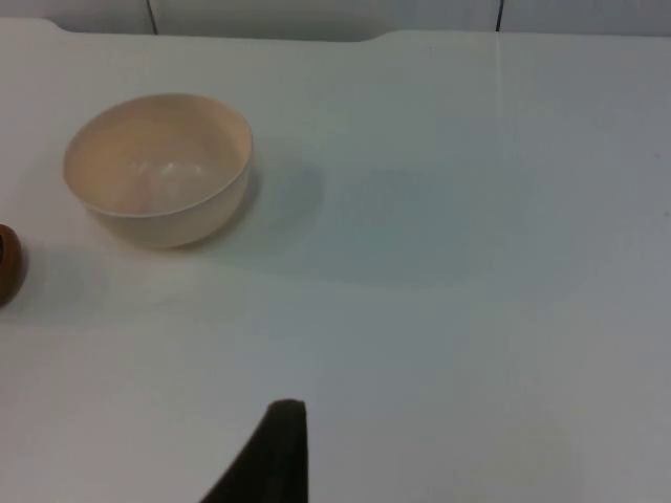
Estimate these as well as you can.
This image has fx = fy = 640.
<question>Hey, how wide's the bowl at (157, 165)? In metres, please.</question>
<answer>0.139 m</answer>
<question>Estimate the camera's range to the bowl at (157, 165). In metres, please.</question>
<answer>0.567 m</answer>
